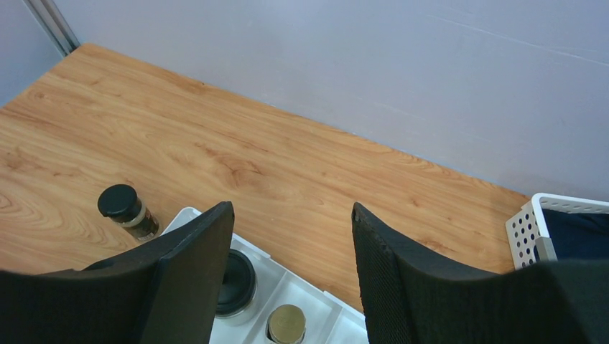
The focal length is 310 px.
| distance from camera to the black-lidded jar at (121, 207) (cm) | 33.8 |
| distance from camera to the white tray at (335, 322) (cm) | 38.4 |
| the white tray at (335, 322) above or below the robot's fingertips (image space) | below |
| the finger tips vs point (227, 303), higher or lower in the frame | higher |
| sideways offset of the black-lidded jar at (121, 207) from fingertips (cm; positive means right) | -19.3 |
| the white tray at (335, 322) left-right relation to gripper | right |
